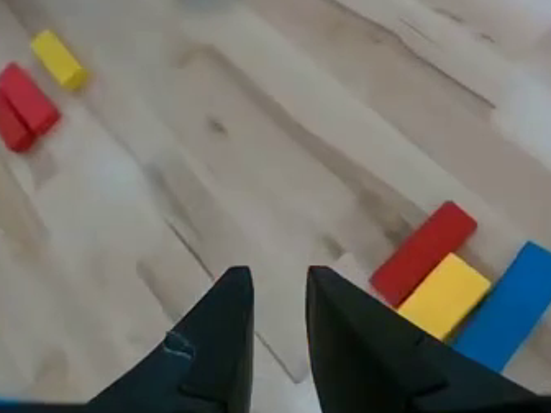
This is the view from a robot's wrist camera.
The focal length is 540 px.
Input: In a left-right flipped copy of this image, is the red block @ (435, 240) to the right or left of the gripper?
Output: left
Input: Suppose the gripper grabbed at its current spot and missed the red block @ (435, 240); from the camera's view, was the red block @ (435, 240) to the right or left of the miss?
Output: right
